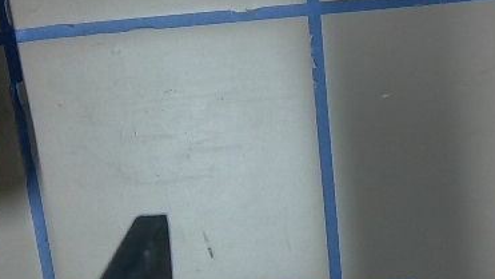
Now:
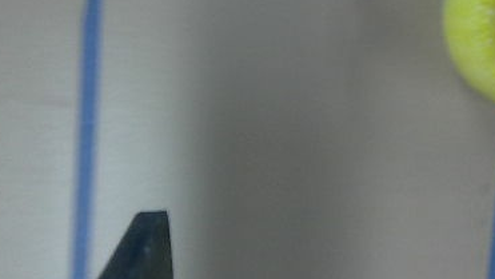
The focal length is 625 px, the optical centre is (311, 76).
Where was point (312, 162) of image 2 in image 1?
out of view
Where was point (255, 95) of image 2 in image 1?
out of view
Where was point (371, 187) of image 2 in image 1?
out of view
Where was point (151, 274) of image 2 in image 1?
on the gripper
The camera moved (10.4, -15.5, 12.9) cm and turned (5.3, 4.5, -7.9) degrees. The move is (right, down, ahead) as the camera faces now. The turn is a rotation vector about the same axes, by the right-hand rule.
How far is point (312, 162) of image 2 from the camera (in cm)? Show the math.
Same point in image 1: out of view, so can't triangulate
Depth by eye: about 35.4 cm
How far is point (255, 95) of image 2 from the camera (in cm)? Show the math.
Same point in image 1: out of view, so can't triangulate
Depth by eye: about 34.9 cm
